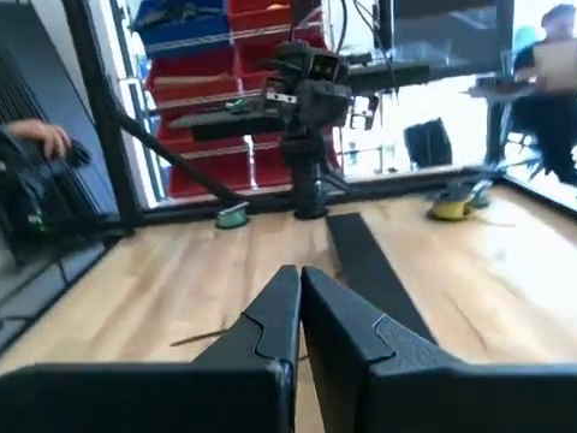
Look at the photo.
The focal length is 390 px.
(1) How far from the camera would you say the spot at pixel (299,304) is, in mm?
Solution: ~80 mm
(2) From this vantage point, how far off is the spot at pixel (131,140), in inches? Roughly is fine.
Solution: ~29 in
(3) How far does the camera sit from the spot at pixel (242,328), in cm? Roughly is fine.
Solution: ~7 cm
